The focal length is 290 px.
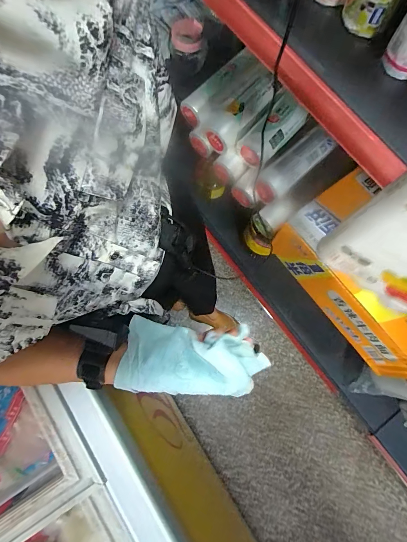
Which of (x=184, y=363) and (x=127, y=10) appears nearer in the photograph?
(x=127, y=10)

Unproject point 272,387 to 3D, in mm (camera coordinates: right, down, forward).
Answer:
(284, 477, 1204)

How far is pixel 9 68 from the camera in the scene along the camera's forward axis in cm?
17.2

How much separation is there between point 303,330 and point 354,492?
2.004 ft

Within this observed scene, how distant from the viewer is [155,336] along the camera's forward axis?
402 mm

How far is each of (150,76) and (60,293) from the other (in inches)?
8.09

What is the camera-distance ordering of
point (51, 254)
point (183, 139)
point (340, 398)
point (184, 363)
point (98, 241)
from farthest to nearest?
point (340, 398), point (183, 139), point (184, 363), point (98, 241), point (51, 254)

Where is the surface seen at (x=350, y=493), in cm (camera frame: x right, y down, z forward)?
(54.1, 81.8, 108.4)

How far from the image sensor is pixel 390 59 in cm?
42.0

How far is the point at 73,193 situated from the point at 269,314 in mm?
1128

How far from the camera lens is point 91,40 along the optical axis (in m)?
0.18

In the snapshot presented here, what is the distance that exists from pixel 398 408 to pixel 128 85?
1258 millimetres

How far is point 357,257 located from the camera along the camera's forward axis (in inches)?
12.49

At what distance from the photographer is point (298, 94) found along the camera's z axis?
46.1 cm

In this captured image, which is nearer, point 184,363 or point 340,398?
point 184,363

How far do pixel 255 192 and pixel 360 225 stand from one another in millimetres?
482

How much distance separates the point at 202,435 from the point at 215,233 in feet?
2.64

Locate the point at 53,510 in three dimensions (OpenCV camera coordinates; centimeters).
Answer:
(-19.6, 31.3, 38.5)

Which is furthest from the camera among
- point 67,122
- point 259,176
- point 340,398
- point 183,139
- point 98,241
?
point 340,398

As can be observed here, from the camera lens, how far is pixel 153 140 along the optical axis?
0.889ft

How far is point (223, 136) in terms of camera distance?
72.5cm

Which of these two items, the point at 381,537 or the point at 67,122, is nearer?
the point at 67,122

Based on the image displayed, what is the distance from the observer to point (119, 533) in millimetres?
395
